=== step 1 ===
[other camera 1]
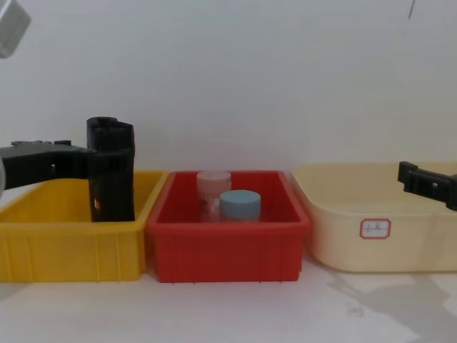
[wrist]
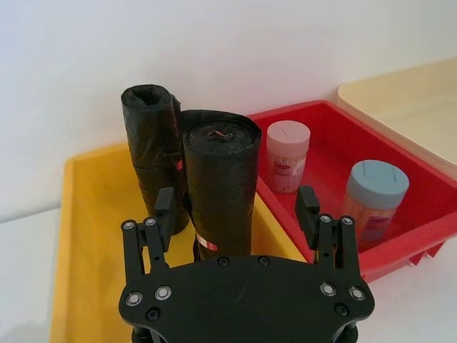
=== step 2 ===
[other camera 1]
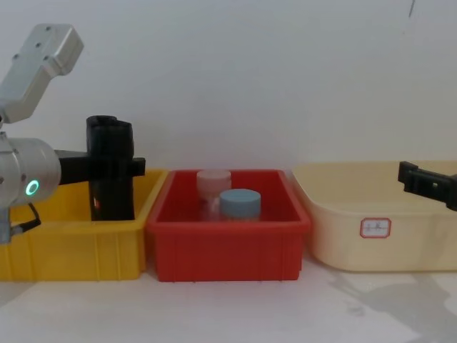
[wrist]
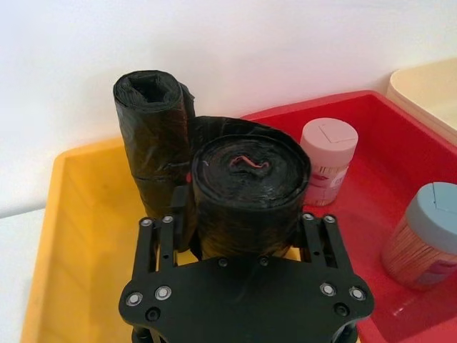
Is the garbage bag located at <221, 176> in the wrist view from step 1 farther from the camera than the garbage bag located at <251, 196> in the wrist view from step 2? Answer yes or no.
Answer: yes
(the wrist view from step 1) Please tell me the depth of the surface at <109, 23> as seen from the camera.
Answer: 29.2 cm
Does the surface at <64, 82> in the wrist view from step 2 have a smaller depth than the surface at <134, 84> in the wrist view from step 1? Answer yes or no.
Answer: yes
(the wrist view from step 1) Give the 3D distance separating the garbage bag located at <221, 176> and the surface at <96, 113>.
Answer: 24.5 cm
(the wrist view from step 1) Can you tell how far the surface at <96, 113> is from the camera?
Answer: 34.5 cm
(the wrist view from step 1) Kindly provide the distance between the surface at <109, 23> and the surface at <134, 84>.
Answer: 7.0 cm
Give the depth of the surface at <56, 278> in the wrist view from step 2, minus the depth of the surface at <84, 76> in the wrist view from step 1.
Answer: -11.2 cm
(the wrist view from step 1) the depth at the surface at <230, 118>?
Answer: 19.7 cm
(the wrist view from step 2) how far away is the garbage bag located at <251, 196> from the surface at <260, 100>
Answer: 24.3 cm
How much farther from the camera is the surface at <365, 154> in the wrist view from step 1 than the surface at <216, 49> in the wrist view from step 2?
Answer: 9.3 cm
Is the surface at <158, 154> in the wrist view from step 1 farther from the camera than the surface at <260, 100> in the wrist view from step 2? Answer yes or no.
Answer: no
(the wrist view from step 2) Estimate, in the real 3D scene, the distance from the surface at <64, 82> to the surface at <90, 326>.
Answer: 21.6 cm
